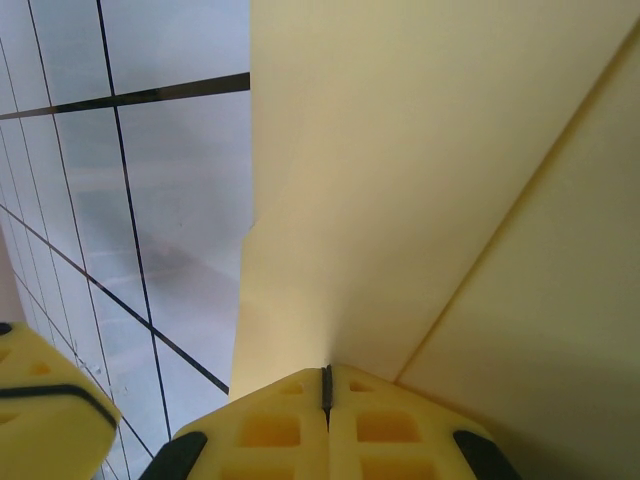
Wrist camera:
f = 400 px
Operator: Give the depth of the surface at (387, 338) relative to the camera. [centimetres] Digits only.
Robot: 8.0
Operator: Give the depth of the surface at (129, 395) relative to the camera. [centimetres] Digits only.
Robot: 24.4
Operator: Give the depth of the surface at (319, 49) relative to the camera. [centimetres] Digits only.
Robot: 7.6
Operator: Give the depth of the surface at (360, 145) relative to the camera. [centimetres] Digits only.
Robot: 7.4
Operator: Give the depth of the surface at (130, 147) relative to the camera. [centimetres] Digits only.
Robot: 15.2
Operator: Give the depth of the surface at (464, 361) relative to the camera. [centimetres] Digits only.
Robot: 6.8
